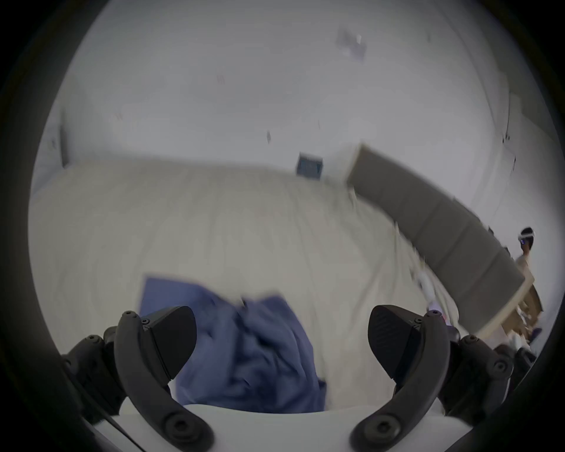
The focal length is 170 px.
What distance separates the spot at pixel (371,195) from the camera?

866mm

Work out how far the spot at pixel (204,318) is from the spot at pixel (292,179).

954mm

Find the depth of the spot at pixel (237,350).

208mm

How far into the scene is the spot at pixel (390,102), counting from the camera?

822mm

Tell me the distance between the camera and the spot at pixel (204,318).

221mm

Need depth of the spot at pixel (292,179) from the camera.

1044mm

